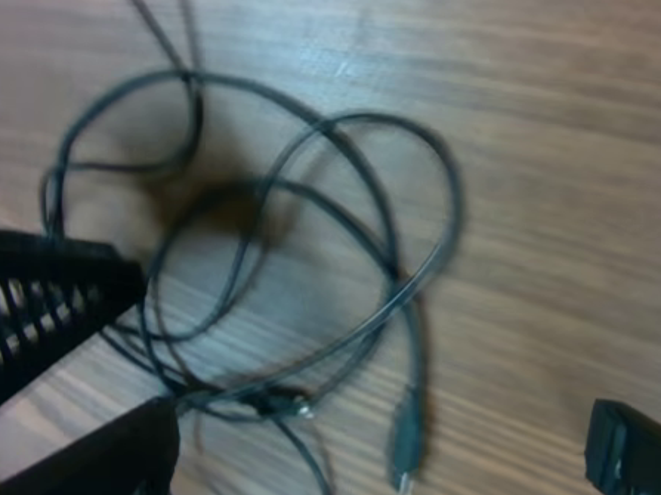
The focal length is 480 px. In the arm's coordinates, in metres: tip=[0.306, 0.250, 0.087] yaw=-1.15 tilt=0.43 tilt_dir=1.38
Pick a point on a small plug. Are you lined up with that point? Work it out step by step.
Small plug: at (405, 442)
Going straight down, the gripper lands at: (482, 293)
Gap right in the picture ~ -0.031 m
Gap up in the picture ~ -0.071 m
Picture right, in the arm's axes = (cos(yaw), sin(yaw)) = (cos(-1.15), sin(-1.15)) = (0.408, -0.913)
Picture up, in the arm's axes = (-sin(yaw), cos(yaw)) = (0.913, 0.408)
Move = gap right * picture right + gap up * picture up = -0.031 * (0.408, -0.913) + (-0.071) * (0.913, 0.408) = (-0.077, -0.001) m
Target = tip + move = (0.306, 0.250) + (-0.077, -0.001) = (0.229, 0.249) m
Length of the move = sqrt((-0.077)**2 + (-0.001)**2) = 0.077 m
Lined up (within 0.02 m)? 0.077 >= 0.02, so no
